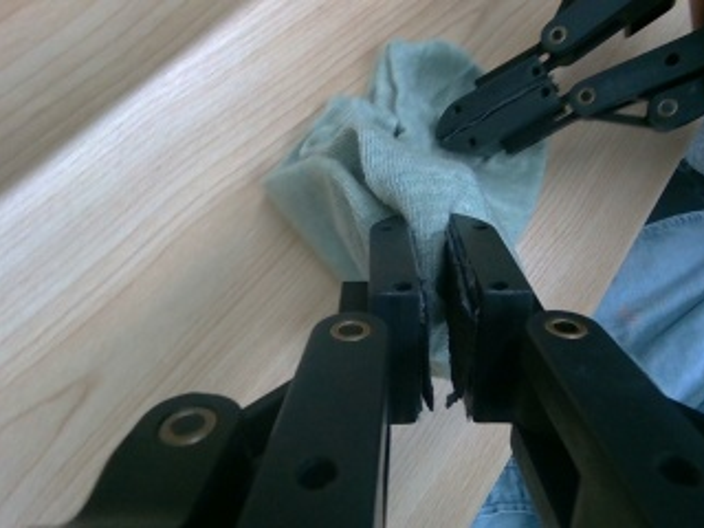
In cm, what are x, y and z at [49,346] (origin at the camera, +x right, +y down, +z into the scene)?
(-7.9, 2.2, 13.3)

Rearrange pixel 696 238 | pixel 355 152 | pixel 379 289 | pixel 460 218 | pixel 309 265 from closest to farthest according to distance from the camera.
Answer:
pixel 379 289
pixel 460 218
pixel 355 152
pixel 309 265
pixel 696 238

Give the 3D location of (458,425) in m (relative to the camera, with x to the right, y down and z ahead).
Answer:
(0.039, 0.058, 0.169)

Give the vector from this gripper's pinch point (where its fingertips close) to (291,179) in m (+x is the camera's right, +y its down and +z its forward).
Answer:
(-0.037, -0.027, 0.034)

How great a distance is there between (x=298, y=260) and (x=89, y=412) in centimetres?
7.1

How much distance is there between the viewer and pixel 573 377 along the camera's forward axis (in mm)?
61

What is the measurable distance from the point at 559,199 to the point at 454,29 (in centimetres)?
8.2

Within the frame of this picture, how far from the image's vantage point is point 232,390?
0.146 m

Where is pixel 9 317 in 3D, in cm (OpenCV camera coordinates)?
(-8.8, 1.4, 13.1)

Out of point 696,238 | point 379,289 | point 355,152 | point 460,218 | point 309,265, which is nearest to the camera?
point 379,289

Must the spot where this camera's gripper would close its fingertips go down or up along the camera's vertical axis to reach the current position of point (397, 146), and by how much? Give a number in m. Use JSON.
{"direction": "up", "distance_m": 0.033}

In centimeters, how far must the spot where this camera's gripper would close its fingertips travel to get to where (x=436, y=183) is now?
2.2

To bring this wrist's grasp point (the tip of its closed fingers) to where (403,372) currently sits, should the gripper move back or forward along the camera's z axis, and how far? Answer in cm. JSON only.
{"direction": "back", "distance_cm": 2.6}

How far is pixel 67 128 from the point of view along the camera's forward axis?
14.0cm

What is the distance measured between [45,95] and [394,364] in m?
0.125

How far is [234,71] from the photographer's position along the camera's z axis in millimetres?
157

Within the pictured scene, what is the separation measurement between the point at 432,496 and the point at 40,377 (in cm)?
12.4

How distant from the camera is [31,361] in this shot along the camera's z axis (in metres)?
0.131

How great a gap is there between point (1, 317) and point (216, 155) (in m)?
0.071

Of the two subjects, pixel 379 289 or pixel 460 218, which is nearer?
pixel 379 289

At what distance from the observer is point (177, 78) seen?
0.496 ft

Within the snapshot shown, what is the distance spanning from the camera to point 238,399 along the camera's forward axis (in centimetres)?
14.6

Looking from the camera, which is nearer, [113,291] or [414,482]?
[113,291]

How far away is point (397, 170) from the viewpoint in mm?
117

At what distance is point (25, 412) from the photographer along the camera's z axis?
12.9 cm

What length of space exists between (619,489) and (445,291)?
6.1 centimetres

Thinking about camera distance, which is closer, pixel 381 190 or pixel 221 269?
pixel 381 190
